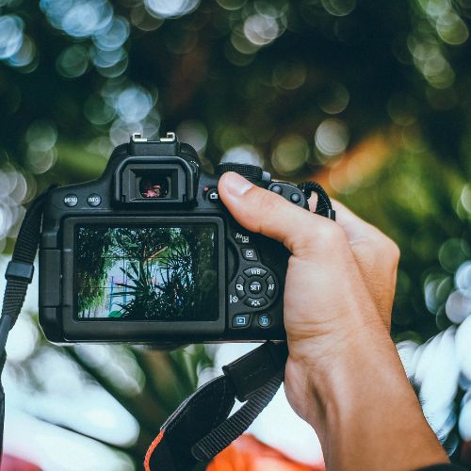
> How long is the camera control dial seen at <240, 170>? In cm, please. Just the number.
2.1
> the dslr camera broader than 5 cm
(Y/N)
Y
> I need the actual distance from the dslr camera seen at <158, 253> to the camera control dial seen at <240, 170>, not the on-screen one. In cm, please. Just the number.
5.3
